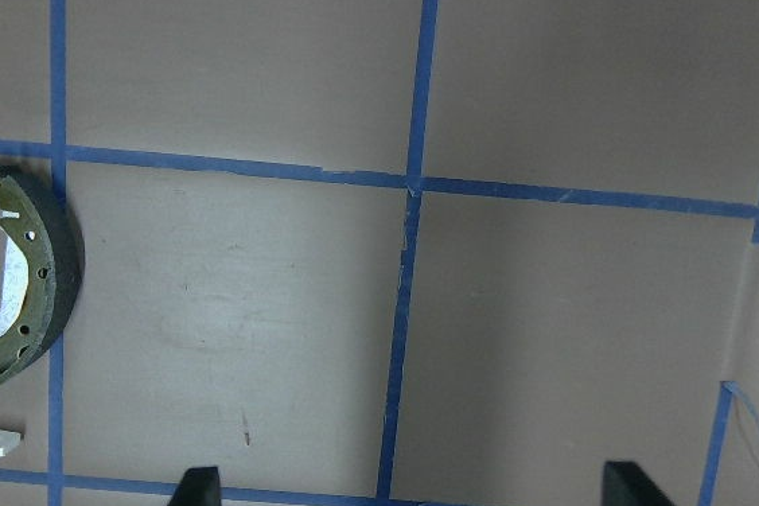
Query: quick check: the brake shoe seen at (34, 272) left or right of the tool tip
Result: Going by the photo, left.
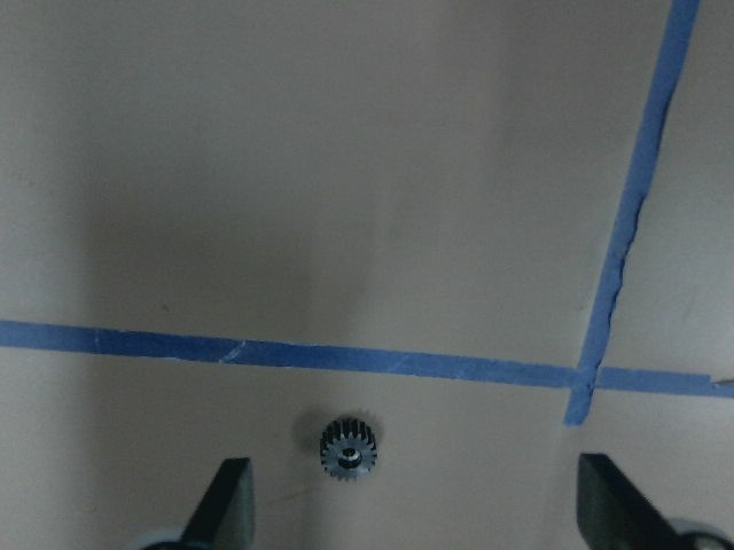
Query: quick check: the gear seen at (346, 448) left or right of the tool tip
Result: Going by the photo, left.
